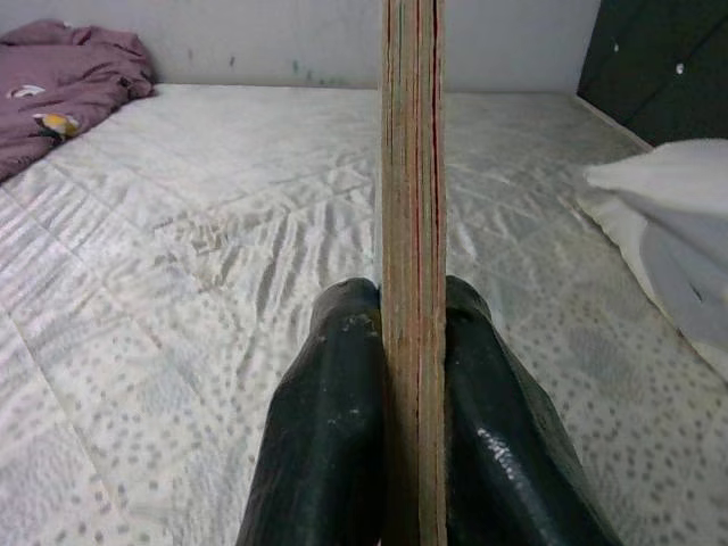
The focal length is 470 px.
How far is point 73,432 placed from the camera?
0.404 metres

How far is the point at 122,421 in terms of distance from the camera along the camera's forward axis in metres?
0.413

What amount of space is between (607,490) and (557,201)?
1.759ft

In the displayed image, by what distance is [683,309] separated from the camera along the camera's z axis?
515mm

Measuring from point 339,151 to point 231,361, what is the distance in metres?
0.586

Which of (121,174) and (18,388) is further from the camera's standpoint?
(121,174)

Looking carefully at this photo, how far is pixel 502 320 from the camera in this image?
1.766ft

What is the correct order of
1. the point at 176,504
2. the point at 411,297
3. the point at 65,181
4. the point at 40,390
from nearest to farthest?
1. the point at 411,297
2. the point at 176,504
3. the point at 40,390
4. the point at 65,181

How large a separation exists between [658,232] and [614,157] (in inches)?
19.09

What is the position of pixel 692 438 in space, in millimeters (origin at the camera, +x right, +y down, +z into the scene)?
(294, 150, 418)

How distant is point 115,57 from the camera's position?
120.8cm

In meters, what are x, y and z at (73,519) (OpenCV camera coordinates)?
(-0.220, 0.184, 0.345)

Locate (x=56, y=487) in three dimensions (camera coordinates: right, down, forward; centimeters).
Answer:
(-24.5, 16.9, 36.4)

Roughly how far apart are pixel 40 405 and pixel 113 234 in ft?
1.014

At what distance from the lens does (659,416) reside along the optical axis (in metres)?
0.436

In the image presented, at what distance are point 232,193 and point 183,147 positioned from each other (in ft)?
0.829

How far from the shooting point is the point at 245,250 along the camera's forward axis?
640 millimetres

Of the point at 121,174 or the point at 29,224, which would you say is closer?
the point at 29,224

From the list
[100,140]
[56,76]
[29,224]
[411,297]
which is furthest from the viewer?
[56,76]

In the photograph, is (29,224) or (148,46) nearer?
(29,224)

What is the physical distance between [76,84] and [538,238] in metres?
1.134

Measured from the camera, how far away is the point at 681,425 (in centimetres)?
42.9

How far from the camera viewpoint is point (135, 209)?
0.732 m
